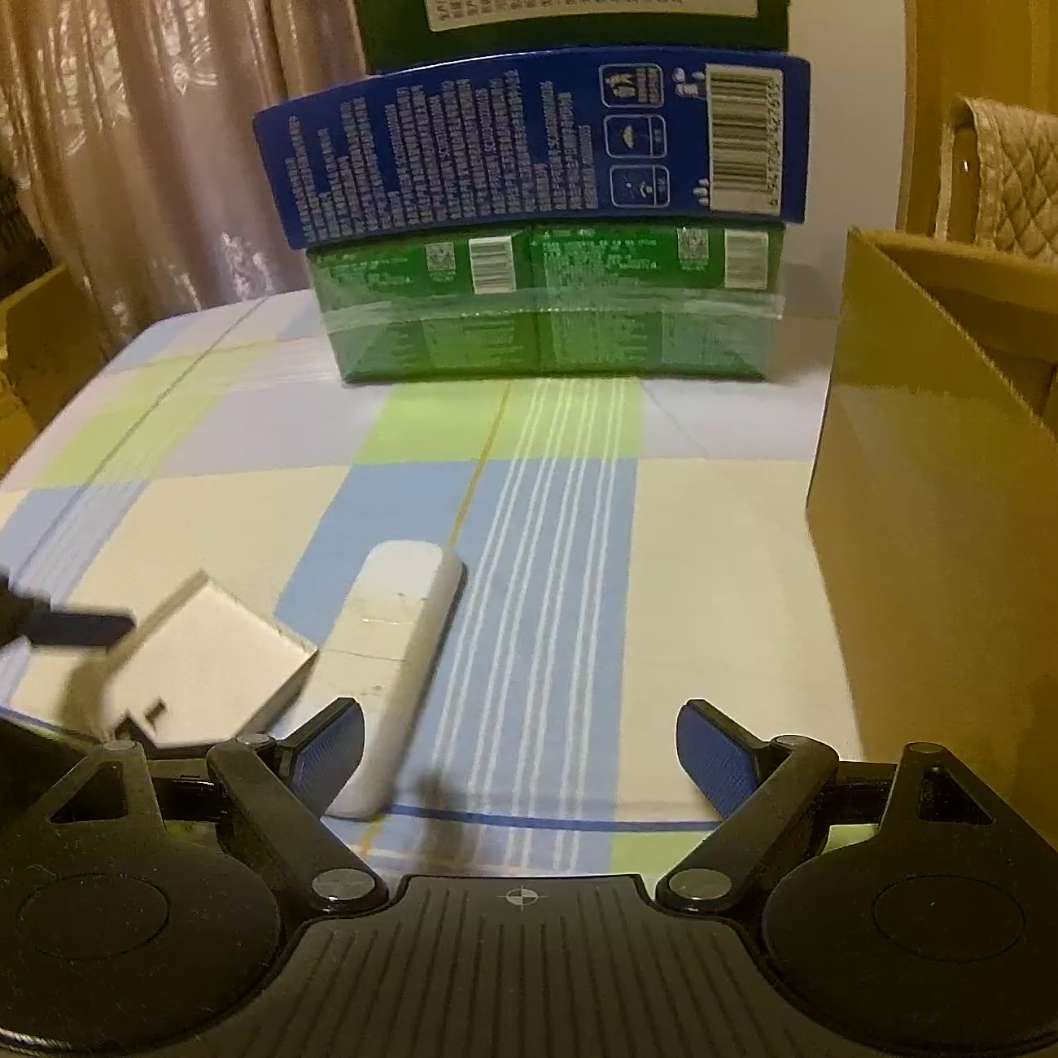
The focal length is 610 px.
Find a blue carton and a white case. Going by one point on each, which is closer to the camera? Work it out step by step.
Blue carton: at (531, 146), depth ~ 24.2 cm
White case: at (401, 642), depth ~ 20.9 cm
Depths: 20.9 < 24.2
Answer: white case
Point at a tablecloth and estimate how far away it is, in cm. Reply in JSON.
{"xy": [727, 570], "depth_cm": 23.1}
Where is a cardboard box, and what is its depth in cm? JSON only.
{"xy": [969, 570], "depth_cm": 10.5}
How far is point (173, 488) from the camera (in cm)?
32.0
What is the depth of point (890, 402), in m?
0.145
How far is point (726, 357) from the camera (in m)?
0.309
